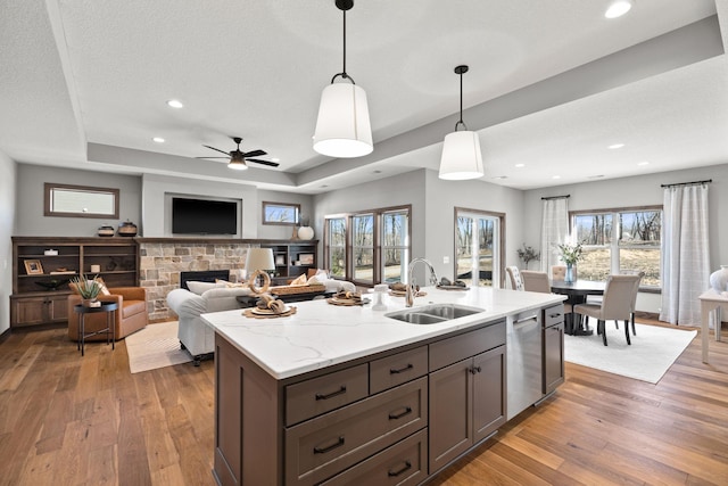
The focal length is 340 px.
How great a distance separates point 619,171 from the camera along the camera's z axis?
576 centimetres

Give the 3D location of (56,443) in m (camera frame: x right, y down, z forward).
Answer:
(-2.08, 1.35, 2.28)

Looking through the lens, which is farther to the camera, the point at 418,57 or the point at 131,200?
the point at 131,200

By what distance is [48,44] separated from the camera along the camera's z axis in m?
2.17

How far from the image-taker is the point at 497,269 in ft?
23.4

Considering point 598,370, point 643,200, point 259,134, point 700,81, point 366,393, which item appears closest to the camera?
point 366,393

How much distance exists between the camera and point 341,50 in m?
2.67

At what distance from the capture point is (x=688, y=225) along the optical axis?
5422 millimetres

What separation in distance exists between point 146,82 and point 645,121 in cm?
497

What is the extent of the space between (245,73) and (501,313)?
2.92 m

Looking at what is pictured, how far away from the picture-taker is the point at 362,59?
2.81 m

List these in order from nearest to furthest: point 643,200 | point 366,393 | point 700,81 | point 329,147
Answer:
1. point 366,393
2. point 329,147
3. point 700,81
4. point 643,200

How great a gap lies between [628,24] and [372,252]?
197 inches

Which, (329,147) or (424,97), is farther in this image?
(424,97)

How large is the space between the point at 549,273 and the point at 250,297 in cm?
564

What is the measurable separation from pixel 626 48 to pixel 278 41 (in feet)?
8.89

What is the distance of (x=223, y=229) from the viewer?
6941mm

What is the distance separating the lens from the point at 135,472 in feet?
6.55

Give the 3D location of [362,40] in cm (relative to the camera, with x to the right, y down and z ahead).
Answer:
(-1, -152, 254)

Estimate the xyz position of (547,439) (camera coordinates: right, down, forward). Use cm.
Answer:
(126, 135, 232)

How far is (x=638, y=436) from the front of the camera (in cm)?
236

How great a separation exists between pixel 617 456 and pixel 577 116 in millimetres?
2908

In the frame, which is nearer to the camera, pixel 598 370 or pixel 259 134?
pixel 598 370
